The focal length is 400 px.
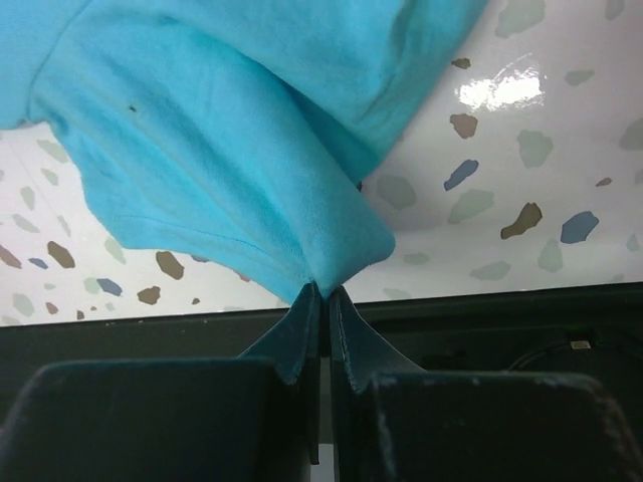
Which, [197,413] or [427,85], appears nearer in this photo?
[197,413]

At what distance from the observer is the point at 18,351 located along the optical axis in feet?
0.943

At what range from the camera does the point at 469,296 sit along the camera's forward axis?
19.0 centimetres

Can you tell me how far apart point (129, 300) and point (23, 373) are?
14.5cm

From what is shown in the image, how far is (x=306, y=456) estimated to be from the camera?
2.66 inches

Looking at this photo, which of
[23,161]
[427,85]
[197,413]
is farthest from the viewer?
[23,161]

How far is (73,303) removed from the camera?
0.250 metres

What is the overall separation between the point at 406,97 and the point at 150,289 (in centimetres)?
17.7

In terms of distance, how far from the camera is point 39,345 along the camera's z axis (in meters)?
0.278

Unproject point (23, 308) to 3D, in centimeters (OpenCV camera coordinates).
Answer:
(-20.6, 4.1, 26.3)

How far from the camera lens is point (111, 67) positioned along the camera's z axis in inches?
6.24

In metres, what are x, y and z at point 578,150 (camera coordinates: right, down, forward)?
(0.093, -0.036, 0.146)

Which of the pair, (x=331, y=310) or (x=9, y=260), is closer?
(x=331, y=310)

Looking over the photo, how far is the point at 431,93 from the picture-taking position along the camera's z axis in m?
0.145

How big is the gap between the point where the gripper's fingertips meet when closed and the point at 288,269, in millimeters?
29

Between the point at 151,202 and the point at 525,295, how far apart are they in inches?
7.15

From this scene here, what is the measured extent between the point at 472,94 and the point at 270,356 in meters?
0.118

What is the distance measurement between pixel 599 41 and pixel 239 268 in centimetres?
16.8

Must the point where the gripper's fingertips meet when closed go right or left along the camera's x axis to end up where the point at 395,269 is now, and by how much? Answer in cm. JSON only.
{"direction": "right", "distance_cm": 3.3}

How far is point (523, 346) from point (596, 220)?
2.49 inches

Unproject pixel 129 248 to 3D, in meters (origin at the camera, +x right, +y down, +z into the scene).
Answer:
(-0.105, 0.001, 0.206)

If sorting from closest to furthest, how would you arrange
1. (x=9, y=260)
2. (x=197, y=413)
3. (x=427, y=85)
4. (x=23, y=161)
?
(x=197, y=413)
(x=427, y=85)
(x=23, y=161)
(x=9, y=260)

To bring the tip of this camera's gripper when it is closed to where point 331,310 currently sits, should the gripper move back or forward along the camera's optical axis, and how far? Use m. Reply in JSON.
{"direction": "back", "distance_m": 0.036}

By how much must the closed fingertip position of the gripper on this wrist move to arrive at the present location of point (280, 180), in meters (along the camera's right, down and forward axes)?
(-0.017, -0.043, -0.002)

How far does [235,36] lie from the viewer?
0.459 ft

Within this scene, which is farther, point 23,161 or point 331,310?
point 23,161

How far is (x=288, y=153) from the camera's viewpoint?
14.6 cm
